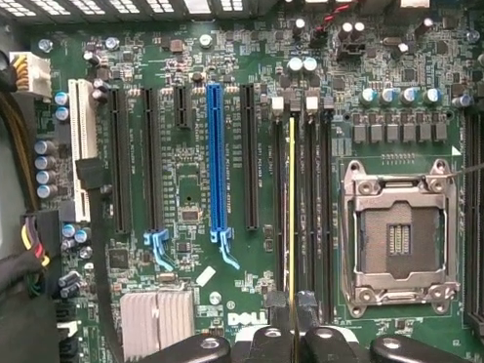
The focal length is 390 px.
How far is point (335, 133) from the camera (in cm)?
24.7
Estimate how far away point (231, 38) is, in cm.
24.2
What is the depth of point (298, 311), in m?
0.14
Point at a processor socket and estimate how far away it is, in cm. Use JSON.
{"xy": [400, 218], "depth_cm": 24.8}
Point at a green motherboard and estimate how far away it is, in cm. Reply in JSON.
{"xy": [161, 61], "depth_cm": 24.2}
